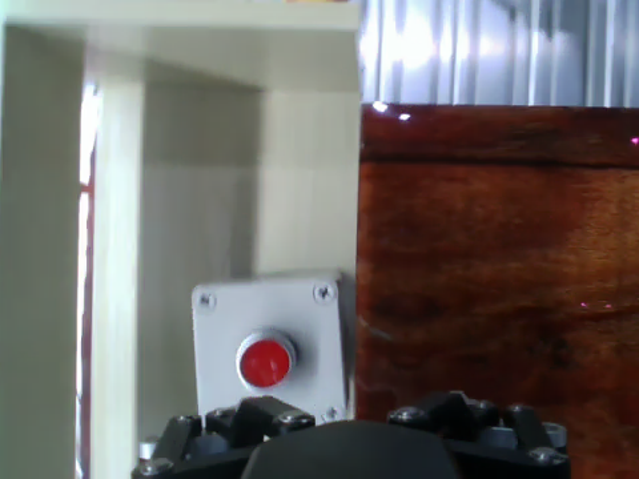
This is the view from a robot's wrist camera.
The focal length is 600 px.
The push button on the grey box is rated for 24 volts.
1. Are the camera and the shelf near 31,240 separated by more than 60 cm? (yes/no)
no
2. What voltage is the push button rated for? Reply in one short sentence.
The push button is rated for 24 volts.
3. Depth to the box near 270,358, please. In centimeters, please.
28.4
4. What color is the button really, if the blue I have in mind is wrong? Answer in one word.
Red
5. how much further is the point at 302,157 than the point at 171,41 from the cam
In centimeters, please.
8.4
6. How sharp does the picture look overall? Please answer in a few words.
Slightly soft and blurry.
7. I want the one farther from the camera, the point at 228,305 or the point at 627,88.
point at 627,88
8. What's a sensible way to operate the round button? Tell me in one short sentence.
Press it straight in at the center with gentle, steady force.
